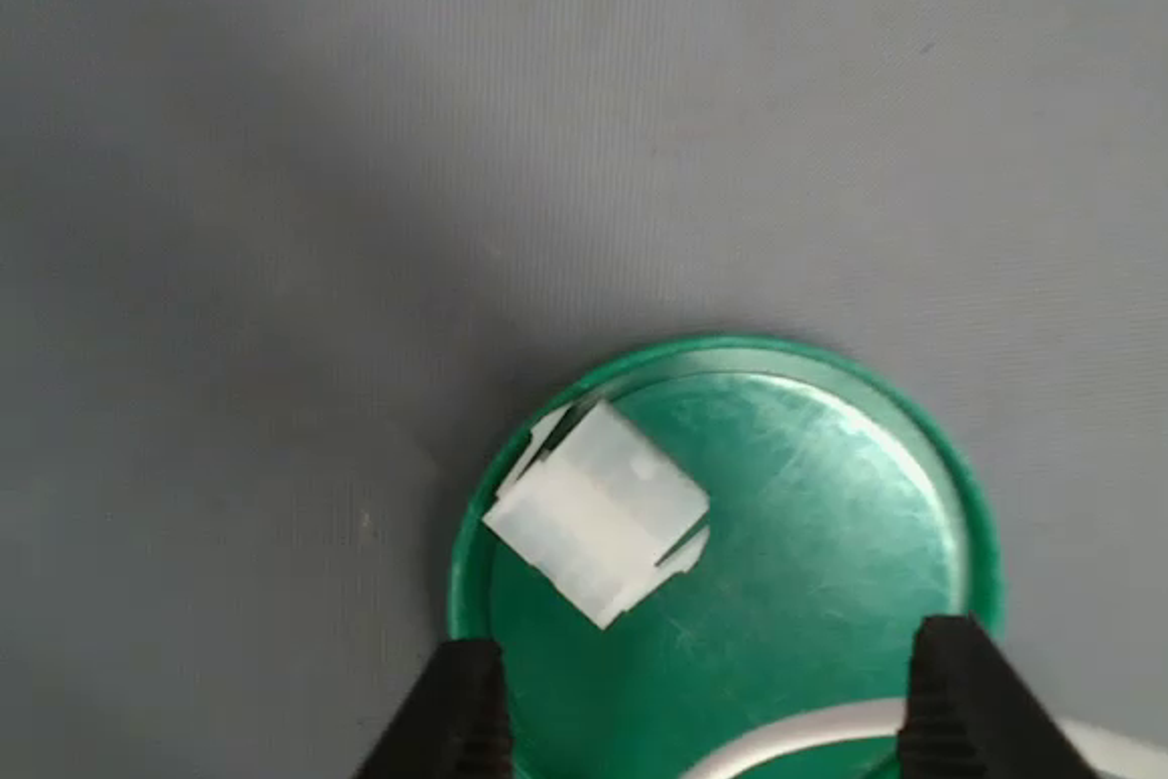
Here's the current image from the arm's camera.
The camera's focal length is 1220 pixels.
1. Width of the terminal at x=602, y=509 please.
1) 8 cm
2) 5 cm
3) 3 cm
3) 3 cm
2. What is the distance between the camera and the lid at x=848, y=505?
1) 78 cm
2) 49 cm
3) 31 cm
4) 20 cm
4) 20 cm
